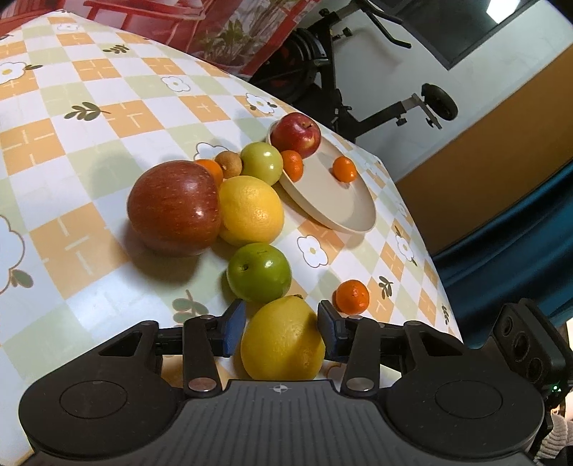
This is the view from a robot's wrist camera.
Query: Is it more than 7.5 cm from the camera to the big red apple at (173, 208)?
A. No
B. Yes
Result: B
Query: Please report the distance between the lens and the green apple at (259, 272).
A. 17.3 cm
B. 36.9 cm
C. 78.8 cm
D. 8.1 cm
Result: A
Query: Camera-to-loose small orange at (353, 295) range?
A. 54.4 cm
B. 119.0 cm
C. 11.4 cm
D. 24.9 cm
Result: D
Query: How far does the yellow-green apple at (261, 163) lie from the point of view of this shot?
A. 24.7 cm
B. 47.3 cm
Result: A
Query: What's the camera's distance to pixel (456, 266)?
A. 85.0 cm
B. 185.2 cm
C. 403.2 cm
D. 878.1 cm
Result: A
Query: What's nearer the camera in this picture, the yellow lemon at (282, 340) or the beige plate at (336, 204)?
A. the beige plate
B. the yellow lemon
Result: B
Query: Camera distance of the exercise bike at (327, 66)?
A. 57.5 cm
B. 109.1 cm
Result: B
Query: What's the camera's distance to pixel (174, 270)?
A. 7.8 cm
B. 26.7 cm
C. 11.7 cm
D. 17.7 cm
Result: D
